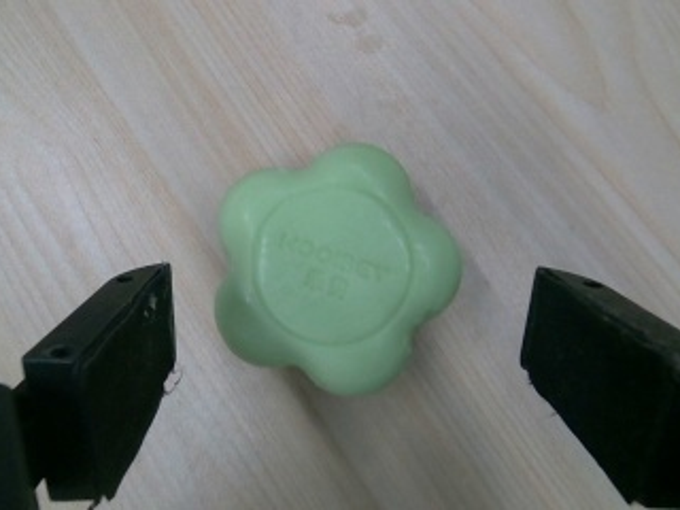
Between the spot at (151, 196) and the spot at (404, 275), which is nearer the lens?
1) the spot at (404, 275)
2) the spot at (151, 196)
-> 1
Report the depth value at the green soap at (336, 283).
1) 15.5 centimeters
2) 11.1 centimeters
-> 2
distance camera the spot at (143, 483)
1) 19.9 centimeters
2) 9.7 centimeters
3) 13.9 centimeters
4) 6.8 centimeters
-> 3
Camera-to-spot at (349, 166) range?
1) 5.8 centimeters
2) 11.6 centimeters
-> 2
what depth is the spot at (447, 26) at
1) 29.8 centimeters
2) 15.3 centimeters
-> 2
